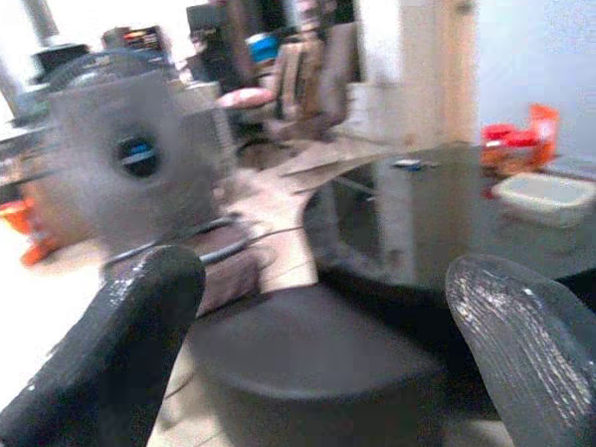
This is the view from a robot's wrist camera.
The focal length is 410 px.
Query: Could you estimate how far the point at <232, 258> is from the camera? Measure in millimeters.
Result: about 991 mm
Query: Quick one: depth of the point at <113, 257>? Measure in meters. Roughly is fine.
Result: about 1.09 m
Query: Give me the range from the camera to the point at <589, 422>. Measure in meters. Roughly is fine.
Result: about 0.06 m
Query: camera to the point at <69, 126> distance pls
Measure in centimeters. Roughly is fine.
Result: about 88 cm
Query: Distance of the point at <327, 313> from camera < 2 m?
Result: yes
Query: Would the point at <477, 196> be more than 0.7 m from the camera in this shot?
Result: yes
